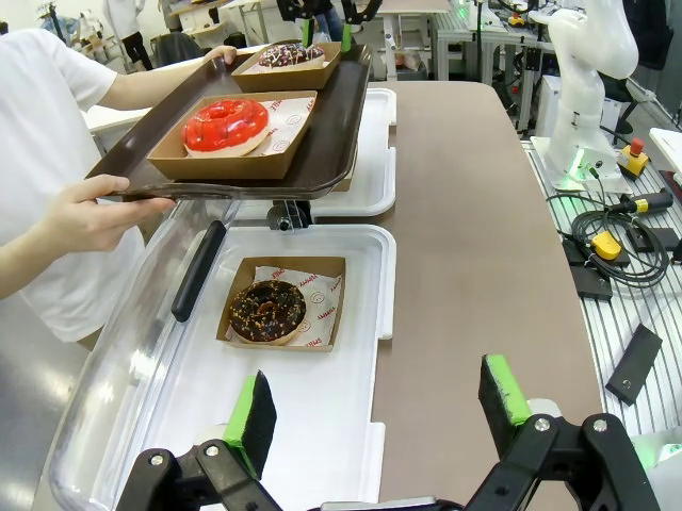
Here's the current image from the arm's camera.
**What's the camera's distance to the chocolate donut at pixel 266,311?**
~449 millimetres

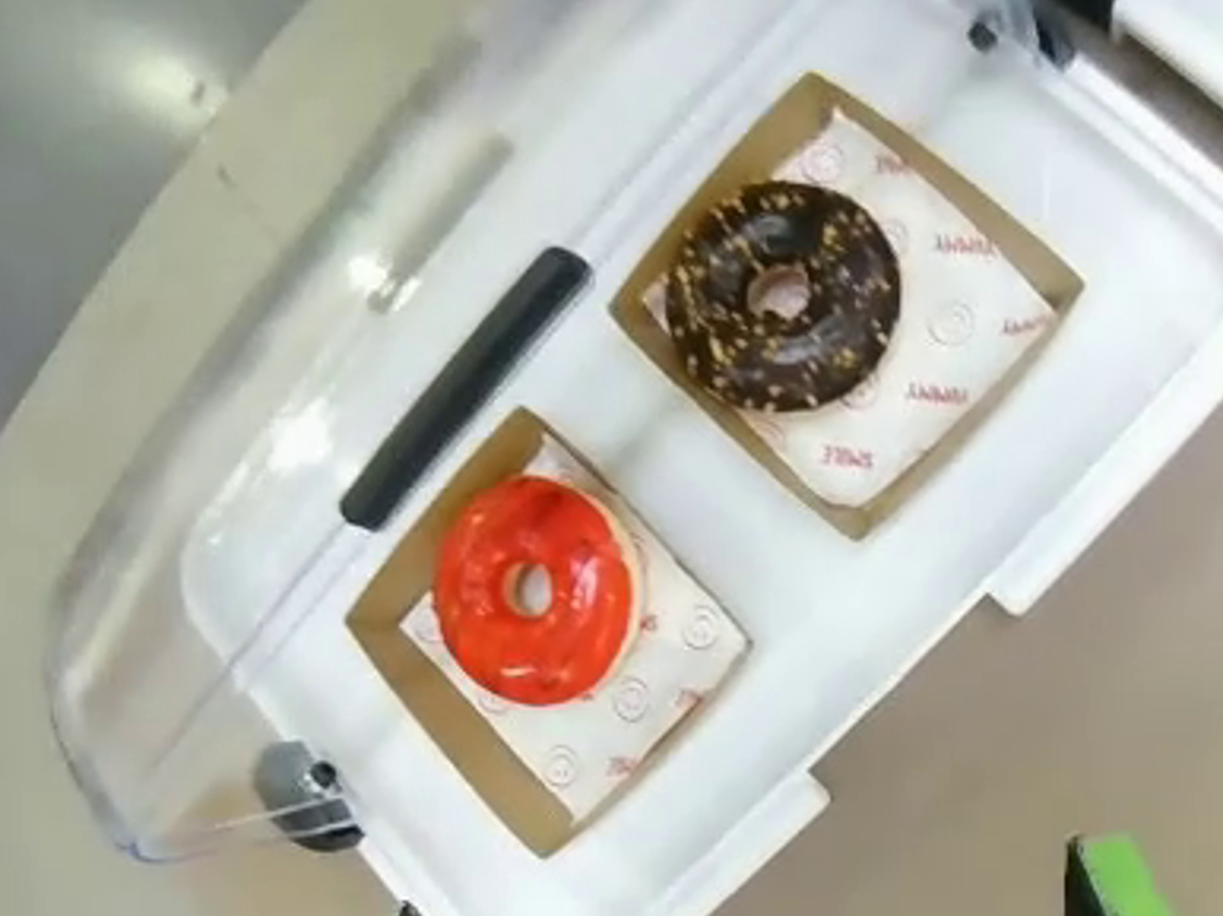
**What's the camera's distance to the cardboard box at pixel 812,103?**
~434 millimetres

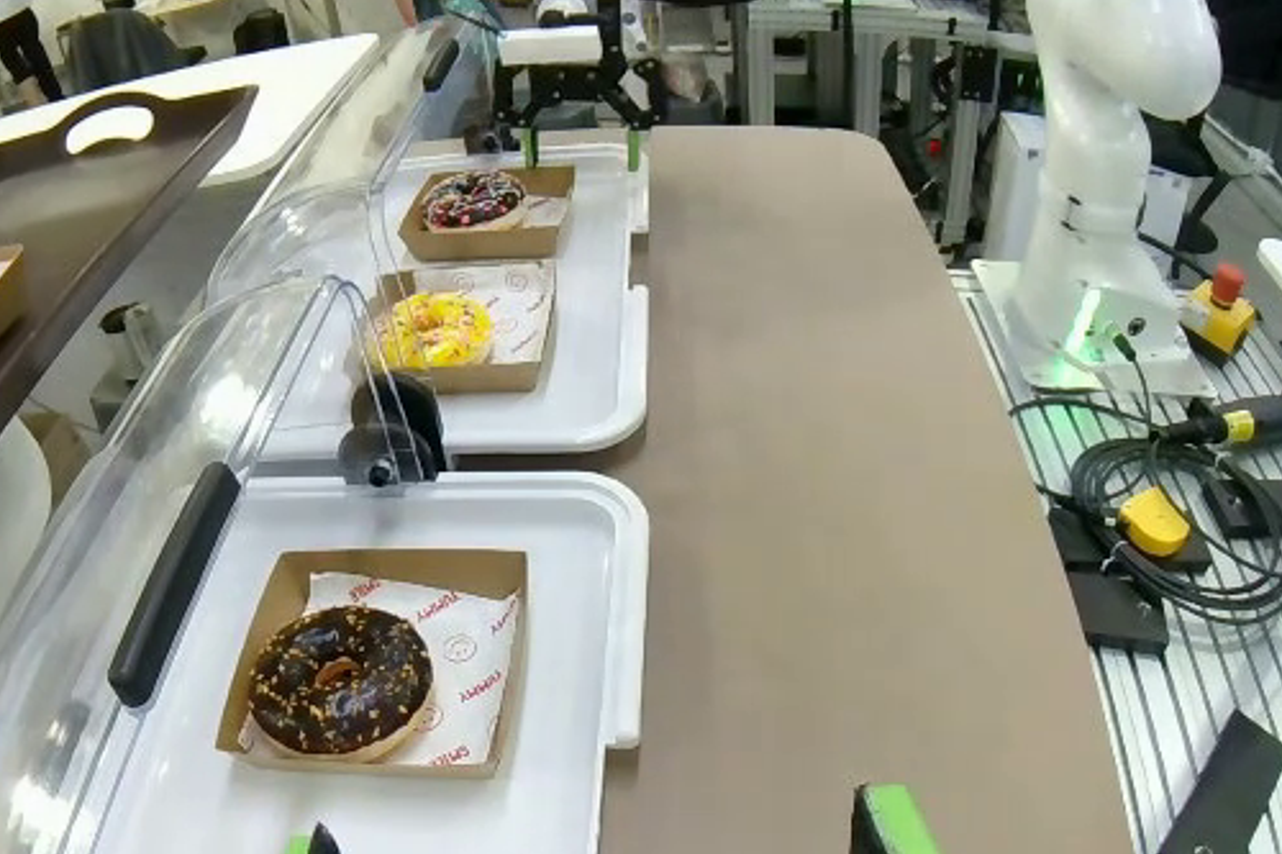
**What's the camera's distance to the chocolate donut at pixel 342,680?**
~451 millimetres

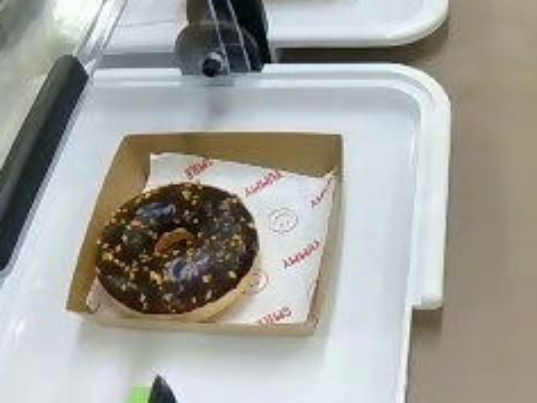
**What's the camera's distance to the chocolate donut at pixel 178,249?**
~451 millimetres

